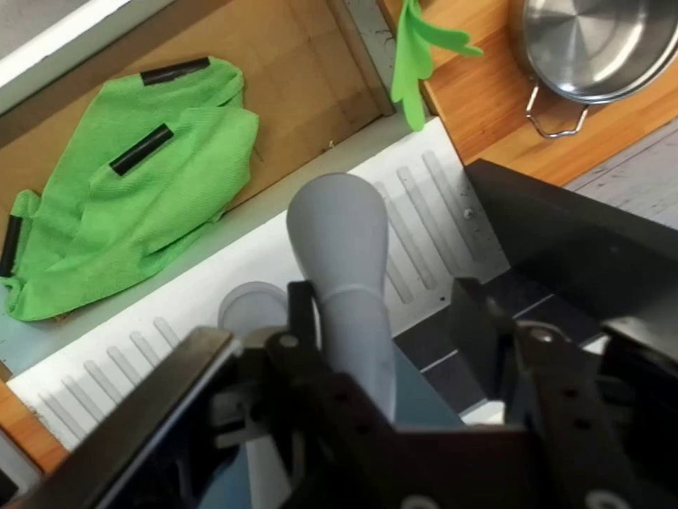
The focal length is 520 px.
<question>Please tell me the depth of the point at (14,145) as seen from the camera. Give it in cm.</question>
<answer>I'd say 35.0 centimeters.</answer>
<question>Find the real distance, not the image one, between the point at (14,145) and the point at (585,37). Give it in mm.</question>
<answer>That's roughly 374 millimeters.</answer>
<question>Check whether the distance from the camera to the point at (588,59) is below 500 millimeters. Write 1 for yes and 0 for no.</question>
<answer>1</answer>
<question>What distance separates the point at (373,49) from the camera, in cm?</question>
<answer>Estimated at 36.5 centimeters.</answer>
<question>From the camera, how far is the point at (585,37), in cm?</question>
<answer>I'd estimate 30.8 centimeters.</answer>
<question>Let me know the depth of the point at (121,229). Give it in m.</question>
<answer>The point at (121,229) sits about 0.359 meters away.</answer>
